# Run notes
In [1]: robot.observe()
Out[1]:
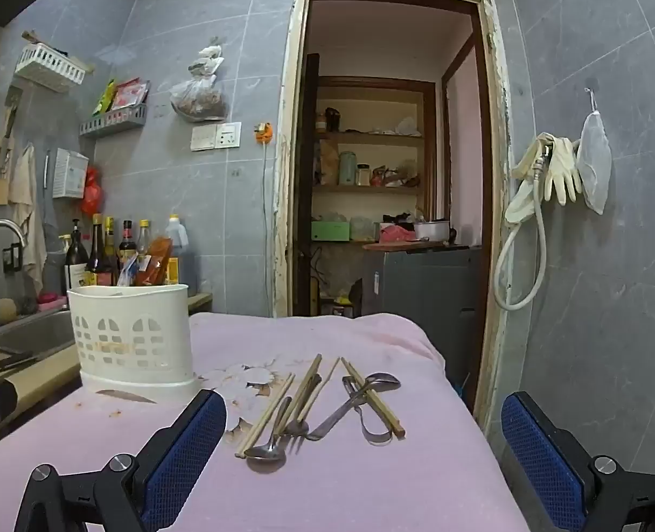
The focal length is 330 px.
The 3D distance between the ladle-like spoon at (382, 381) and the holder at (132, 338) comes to 0.30 meters.
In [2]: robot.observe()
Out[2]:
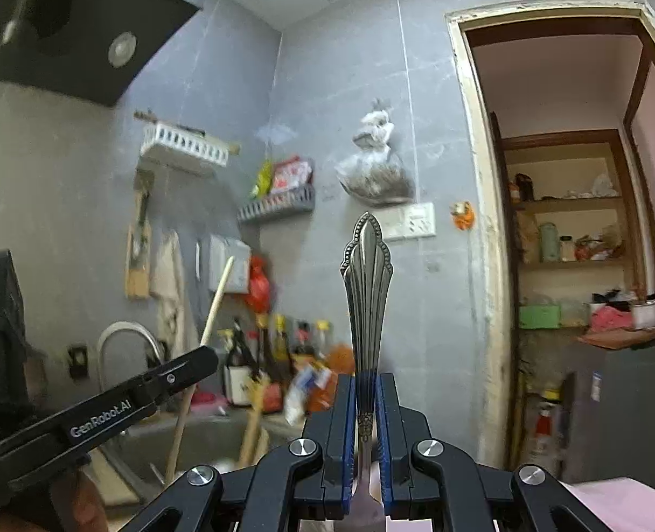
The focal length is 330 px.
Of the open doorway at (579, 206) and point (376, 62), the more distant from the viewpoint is the open doorway at (579, 206).
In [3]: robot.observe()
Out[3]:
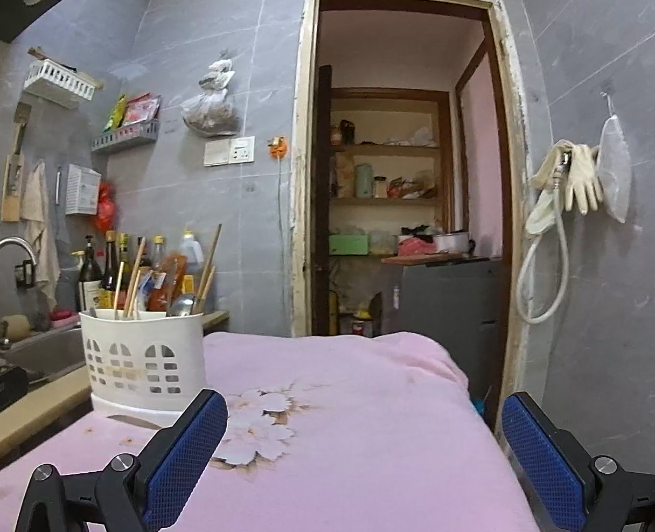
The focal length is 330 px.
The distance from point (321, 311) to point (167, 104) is 1.23 meters.
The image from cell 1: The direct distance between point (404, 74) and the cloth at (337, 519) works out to 2.53 meters.
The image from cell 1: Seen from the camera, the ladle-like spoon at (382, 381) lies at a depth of 0.37 meters.
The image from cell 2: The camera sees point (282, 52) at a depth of 1.27 meters.
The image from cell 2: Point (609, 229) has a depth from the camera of 1.46 meters.
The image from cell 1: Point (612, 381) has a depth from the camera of 0.52 meters.
